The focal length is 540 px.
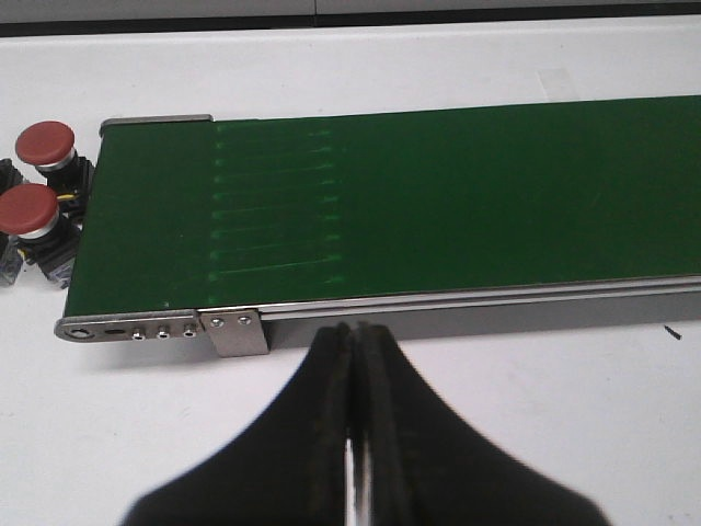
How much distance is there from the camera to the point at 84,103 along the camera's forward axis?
48.7 centimetres

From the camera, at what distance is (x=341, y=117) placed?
0.391 meters

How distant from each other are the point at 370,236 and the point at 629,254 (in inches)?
6.23

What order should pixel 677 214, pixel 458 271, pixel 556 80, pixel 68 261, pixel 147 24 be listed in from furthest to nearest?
pixel 147 24
pixel 556 80
pixel 68 261
pixel 677 214
pixel 458 271

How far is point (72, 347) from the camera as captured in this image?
36.7 centimetres

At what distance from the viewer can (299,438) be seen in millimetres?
74

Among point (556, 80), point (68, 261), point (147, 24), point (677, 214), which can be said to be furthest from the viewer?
point (147, 24)

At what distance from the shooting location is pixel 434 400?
0.087 metres

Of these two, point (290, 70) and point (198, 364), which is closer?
point (198, 364)

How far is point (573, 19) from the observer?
0.566m

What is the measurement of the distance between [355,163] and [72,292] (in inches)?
7.53

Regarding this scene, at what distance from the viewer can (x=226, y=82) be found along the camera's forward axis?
1.659 ft

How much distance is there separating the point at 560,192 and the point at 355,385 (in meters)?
0.291

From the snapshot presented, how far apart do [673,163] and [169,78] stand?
16.78 inches

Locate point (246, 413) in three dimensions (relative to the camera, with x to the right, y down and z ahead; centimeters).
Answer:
(-6.7, 11.2, 34.7)

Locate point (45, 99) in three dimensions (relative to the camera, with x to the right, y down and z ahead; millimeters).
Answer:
(-277, -126, 490)

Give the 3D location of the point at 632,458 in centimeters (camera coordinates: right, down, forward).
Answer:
(17.4, 13.6, 33.5)

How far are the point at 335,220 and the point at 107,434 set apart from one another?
195mm

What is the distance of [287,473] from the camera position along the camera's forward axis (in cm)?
6.5

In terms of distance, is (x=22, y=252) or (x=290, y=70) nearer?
(x=22, y=252)

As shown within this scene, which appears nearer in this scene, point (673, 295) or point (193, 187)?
point (193, 187)

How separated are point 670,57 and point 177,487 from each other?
61.3 centimetres

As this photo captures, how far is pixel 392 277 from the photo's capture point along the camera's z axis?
321mm
